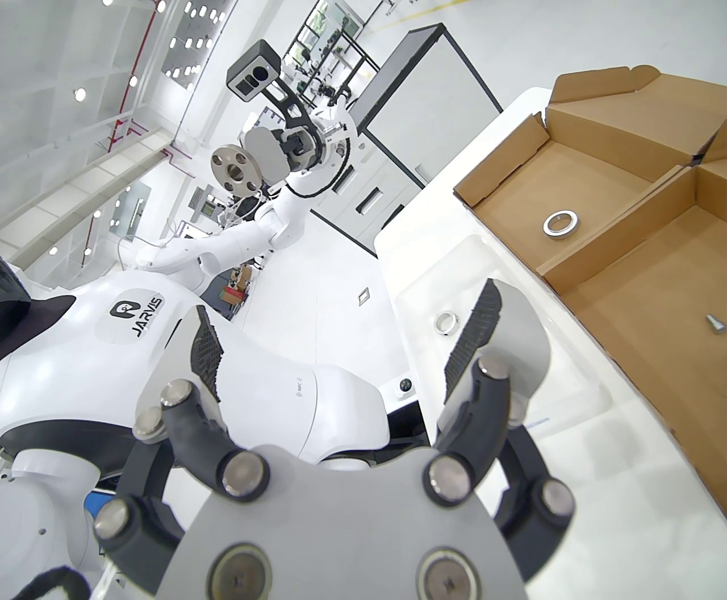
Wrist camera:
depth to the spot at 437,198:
0.8 metres
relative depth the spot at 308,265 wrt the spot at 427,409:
3.4 metres
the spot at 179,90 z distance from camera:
4.8 metres
